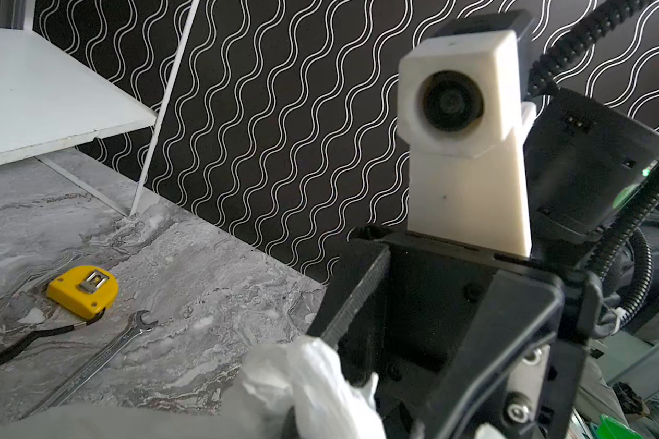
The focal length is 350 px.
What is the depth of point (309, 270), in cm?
71.8
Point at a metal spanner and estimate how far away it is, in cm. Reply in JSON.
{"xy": [139, 327], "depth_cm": 41.3}
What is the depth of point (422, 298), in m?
0.14
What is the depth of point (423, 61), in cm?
11.4
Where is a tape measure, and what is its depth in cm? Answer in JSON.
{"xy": [83, 290], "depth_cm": 38.7}
